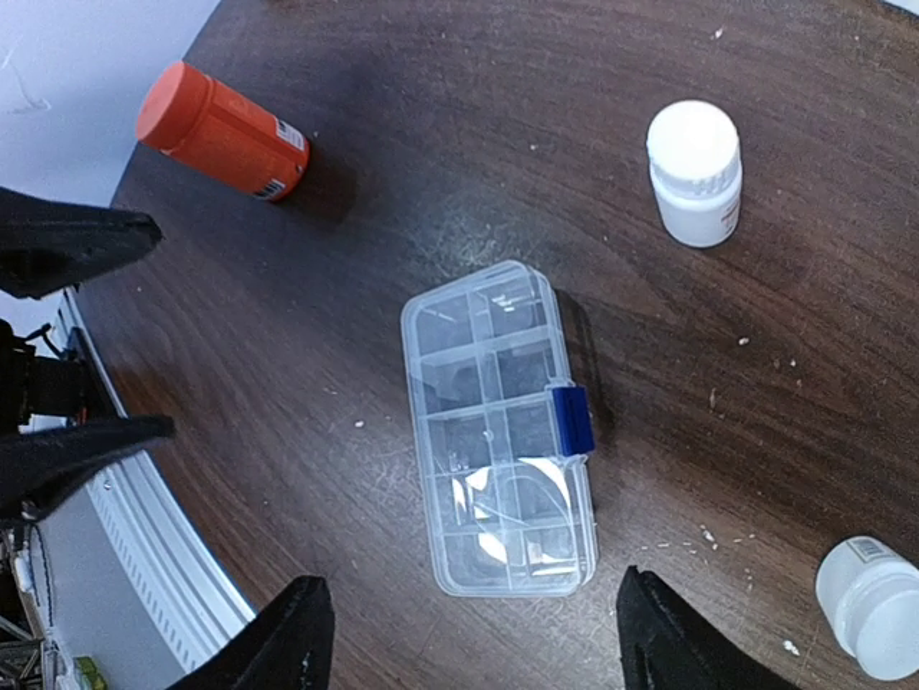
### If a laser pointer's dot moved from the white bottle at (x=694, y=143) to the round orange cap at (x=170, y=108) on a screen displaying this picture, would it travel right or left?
left

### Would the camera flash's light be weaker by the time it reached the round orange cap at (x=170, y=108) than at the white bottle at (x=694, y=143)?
yes

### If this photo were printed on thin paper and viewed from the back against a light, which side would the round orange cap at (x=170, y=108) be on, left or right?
right

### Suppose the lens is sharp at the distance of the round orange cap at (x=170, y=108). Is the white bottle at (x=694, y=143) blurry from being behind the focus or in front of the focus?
in front of the focus

